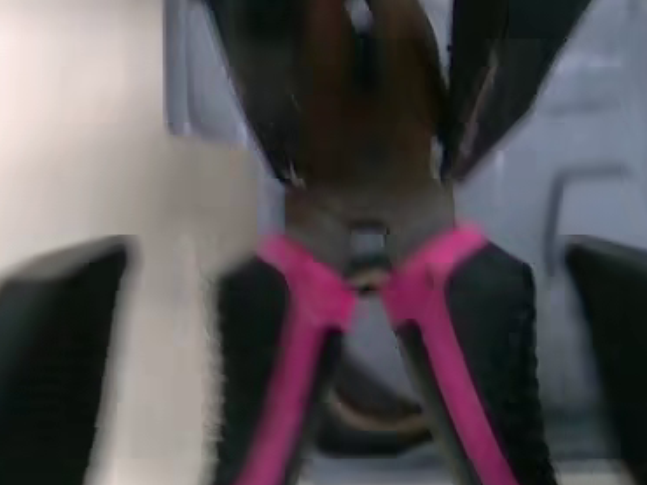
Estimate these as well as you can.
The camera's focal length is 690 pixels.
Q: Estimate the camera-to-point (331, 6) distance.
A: 0.107 metres or so.
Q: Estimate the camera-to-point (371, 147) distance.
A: 0.101 metres or so.
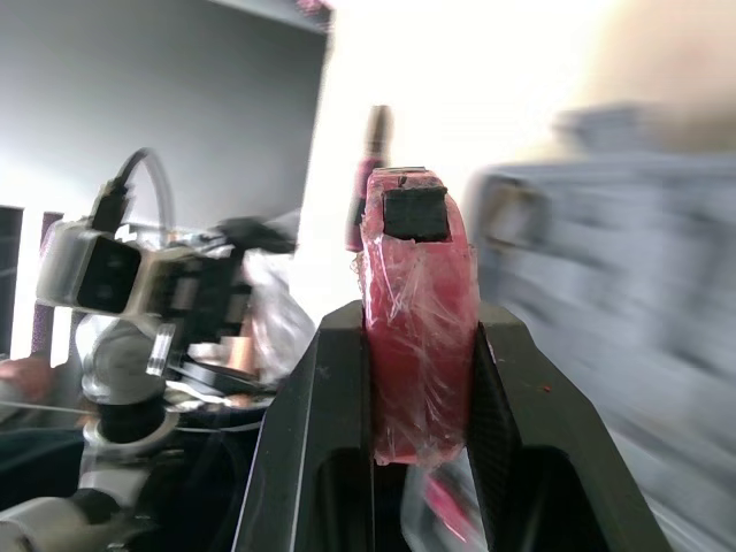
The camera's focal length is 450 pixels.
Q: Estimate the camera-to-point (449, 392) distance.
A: 0.075 metres or so.
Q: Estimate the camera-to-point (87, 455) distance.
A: 0.398 metres or so.
